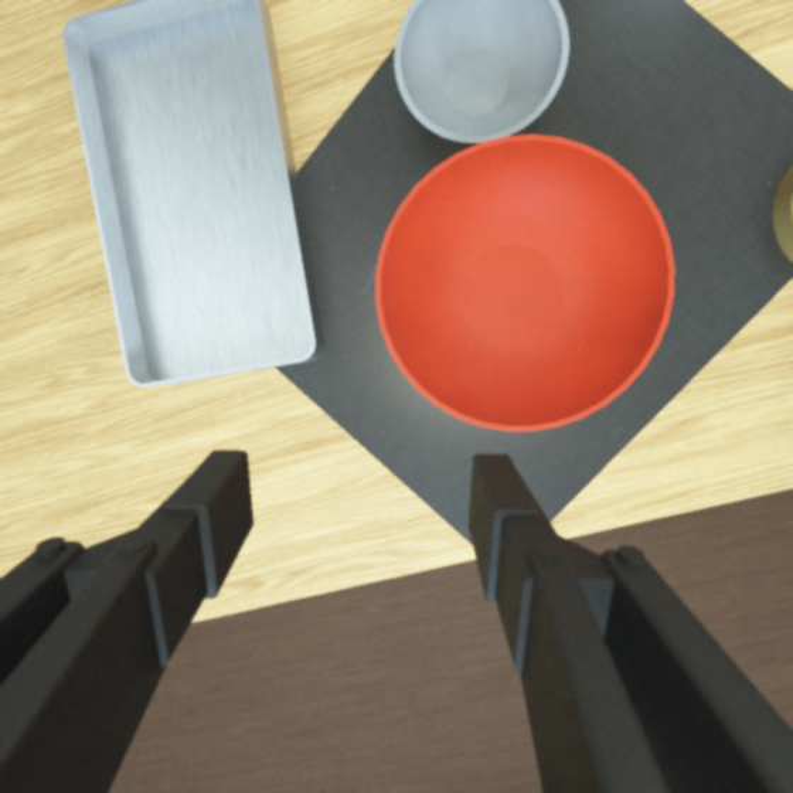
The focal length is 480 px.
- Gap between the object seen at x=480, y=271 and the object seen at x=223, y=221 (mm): 52 millimeters
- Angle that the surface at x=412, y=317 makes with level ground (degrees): 44°
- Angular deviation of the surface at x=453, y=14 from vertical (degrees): 44°
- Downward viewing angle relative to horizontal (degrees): 82°
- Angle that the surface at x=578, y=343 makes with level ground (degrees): 31°
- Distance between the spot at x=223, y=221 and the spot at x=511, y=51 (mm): 223 millimeters
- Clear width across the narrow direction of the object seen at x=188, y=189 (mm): 134 millimeters
